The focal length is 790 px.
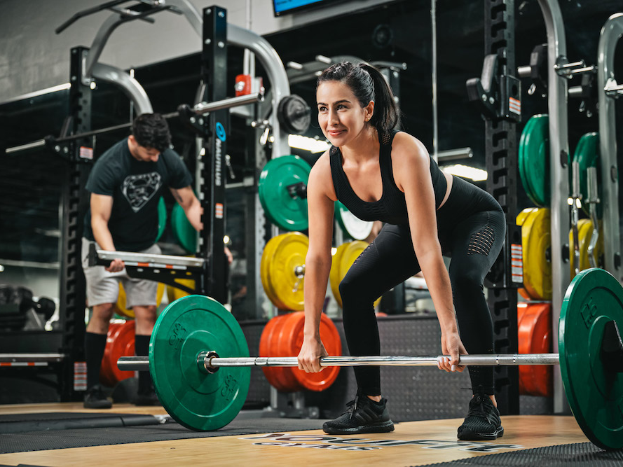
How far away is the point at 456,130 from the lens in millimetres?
5642

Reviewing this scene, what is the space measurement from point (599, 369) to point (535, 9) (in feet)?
12.5

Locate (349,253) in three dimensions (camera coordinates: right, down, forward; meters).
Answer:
(0.21, 0.11, 4.32)

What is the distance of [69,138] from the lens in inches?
193

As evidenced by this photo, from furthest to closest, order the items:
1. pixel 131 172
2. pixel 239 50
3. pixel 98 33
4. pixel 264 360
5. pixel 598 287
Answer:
pixel 239 50, pixel 98 33, pixel 131 172, pixel 264 360, pixel 598 287

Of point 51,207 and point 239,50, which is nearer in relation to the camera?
point 239,50

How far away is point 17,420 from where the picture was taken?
2990 millimetres

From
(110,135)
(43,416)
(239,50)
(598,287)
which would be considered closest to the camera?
(598,287)

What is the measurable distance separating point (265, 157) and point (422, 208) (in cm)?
293

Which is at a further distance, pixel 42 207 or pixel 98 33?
pixel 42 207

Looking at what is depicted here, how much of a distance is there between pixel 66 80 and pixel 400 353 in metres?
4.39

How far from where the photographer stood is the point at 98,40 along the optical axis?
4.99 metres

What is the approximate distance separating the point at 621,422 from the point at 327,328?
211cm

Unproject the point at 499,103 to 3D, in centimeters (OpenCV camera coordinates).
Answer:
(78, -54, 324)

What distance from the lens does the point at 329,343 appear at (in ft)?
12.6

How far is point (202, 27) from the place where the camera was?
4.28m

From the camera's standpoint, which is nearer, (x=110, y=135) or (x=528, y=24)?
(x=528, y=24)

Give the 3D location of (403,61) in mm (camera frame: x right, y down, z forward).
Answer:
(681, -1278, 5809)

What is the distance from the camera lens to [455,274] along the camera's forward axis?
7.18ft

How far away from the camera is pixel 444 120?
5667mm

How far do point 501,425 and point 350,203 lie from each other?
84cm

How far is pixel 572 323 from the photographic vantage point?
169 centimetres

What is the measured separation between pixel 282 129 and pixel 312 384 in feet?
4.62
